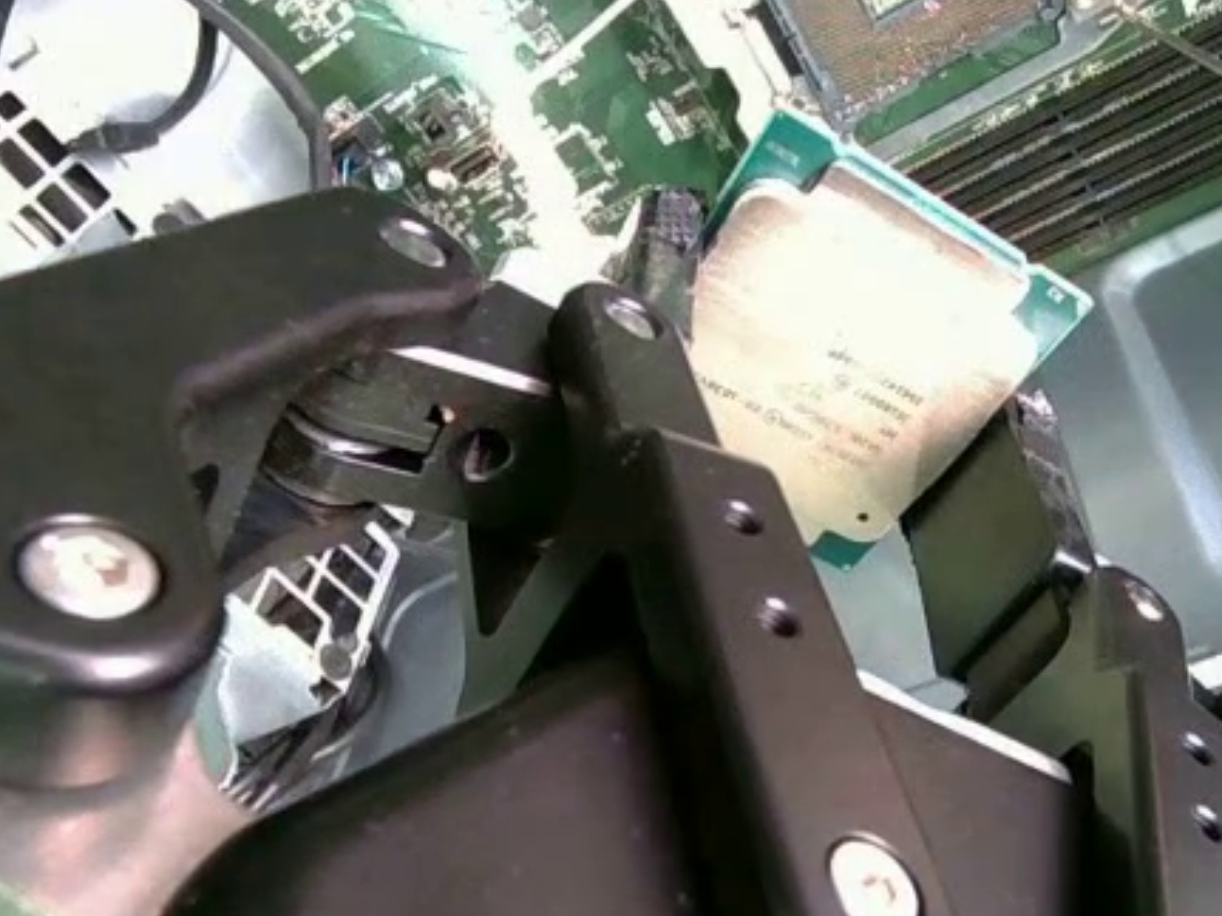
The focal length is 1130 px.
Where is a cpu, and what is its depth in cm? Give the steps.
Position in the image: (851, 364)
Endpoints: (704, 255), (974, 438)
Size in pixels = sqrt((974 - 704)**2 + (438 - 255)**2) = 326 px
True size ~ 4.5 cm
Depth = focal length * true size / size in pixels = 1130 * 4.5 / 326 = 15.6 cm
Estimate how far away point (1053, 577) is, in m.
0.134
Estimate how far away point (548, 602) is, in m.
0.101
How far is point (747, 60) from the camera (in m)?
0.257
